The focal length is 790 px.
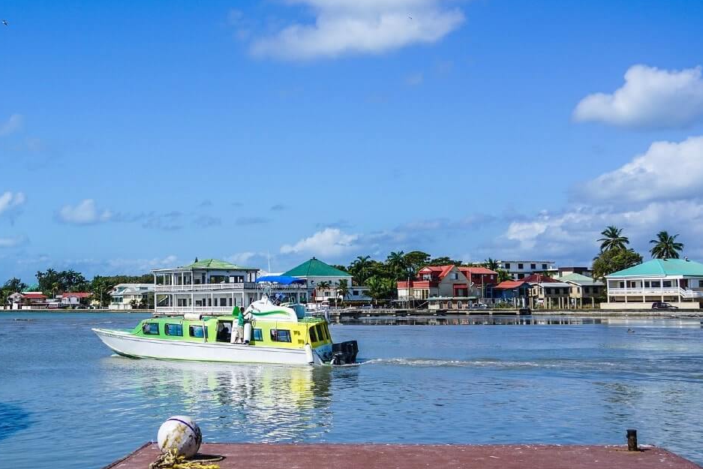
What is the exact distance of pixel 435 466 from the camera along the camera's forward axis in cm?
1255

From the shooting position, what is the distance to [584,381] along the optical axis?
32.2 m

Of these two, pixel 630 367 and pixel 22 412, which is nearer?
pixel 22 412

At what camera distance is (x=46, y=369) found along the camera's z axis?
4080cm

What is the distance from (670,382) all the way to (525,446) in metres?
20.6

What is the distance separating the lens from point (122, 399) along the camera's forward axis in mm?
27864

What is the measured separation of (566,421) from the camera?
2242cm

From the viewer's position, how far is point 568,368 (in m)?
37.4

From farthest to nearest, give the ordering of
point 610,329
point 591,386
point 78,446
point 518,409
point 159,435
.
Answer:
point 610,329 > point 591,386 > point 518,409 > point 78,446 > point 159,435

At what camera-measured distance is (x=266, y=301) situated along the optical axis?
40022 millimetres

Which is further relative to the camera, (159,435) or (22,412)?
(22,412)

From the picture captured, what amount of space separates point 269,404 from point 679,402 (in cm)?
1365

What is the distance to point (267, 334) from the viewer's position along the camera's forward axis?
3870 centimetres

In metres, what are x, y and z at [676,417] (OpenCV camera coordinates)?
(9.57, 5.40, 23.38)

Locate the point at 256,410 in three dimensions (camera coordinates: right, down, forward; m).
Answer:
(-2.97, 5.52, 24.90)

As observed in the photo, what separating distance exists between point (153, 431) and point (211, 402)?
18.4 feet

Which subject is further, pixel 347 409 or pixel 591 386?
pixel 591 386

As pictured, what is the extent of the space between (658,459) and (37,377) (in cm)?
3087

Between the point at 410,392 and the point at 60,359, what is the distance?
27.6 meters

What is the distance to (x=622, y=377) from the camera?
111 feet

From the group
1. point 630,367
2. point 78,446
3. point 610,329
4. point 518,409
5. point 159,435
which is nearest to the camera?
point 159,435

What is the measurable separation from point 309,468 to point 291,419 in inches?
427

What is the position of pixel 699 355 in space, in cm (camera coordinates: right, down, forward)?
(1950, 678, 4448)
